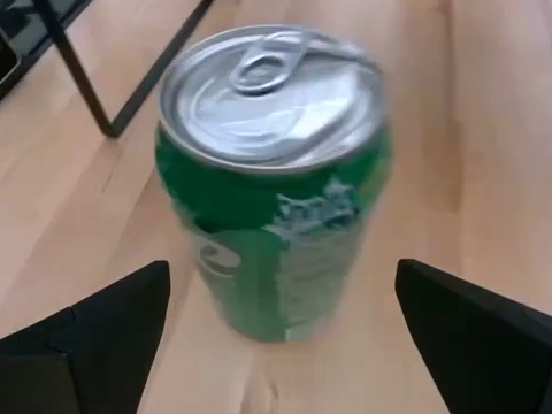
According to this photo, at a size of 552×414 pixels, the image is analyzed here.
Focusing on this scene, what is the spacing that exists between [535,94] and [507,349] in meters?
0.263

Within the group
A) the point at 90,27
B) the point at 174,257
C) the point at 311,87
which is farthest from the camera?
the point at 90,27

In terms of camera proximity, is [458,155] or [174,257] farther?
[458,155]

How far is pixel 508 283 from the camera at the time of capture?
0.634 ft

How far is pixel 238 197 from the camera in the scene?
92 mm

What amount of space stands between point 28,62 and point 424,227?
0.328 meters

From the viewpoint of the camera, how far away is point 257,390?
0.167m

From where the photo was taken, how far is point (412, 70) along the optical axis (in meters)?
0.284

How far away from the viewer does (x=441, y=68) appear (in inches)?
11.21

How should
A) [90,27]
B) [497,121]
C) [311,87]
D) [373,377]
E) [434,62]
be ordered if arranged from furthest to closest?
[90,27]
[434,62]
[497,121]
[373,377]
[311,87]

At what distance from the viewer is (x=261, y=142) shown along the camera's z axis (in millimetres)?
92

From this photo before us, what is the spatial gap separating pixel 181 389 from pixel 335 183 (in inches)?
5.11

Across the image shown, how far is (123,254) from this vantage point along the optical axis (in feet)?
0.669

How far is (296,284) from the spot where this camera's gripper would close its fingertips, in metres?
0.013

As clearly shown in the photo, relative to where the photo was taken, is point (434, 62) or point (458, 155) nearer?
point (458, 155)

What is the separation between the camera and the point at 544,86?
0.890ft

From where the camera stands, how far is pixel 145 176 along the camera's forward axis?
23.4 cm

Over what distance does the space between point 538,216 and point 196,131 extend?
0.676 feet

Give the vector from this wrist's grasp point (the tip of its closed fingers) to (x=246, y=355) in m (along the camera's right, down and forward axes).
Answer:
(-0.018, 0.052, 0.066)

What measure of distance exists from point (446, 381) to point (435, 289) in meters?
0.020

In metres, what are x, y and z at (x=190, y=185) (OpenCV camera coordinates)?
(-0.022, -0.005, 0.095)

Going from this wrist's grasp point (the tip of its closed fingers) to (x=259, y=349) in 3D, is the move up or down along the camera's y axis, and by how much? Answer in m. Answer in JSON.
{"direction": "down", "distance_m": 0.049}

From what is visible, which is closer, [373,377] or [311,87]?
[311,87]

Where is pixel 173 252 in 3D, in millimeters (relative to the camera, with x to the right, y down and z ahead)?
(-58, 25, 204)

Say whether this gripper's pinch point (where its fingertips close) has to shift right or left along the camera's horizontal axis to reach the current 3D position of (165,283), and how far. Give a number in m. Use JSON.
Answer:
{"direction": "left", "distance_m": 0.034}

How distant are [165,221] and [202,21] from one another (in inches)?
8.20

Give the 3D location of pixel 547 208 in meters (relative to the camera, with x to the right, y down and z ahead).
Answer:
(0.152, 0.001, 0.217)
